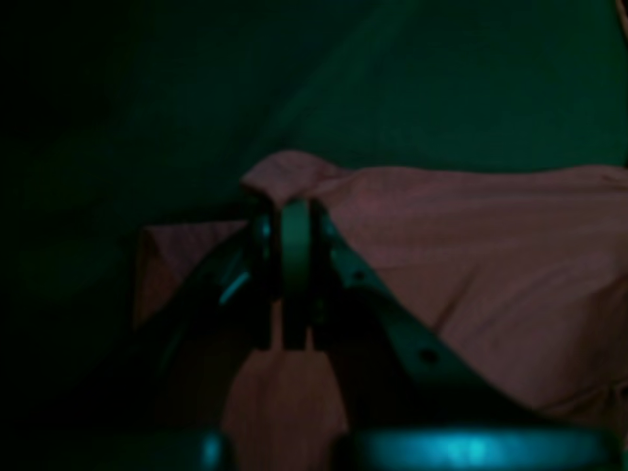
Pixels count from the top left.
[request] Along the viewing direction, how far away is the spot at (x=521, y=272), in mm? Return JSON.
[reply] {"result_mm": 315}
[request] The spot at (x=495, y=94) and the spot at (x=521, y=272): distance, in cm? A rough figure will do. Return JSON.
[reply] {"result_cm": 15}
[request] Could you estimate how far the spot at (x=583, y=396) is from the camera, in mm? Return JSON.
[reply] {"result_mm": 360}
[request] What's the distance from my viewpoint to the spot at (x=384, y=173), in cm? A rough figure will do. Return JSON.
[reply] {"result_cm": 25}
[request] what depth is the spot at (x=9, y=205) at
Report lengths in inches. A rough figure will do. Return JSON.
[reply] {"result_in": 6}
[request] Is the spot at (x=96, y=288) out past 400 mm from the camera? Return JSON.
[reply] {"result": false}
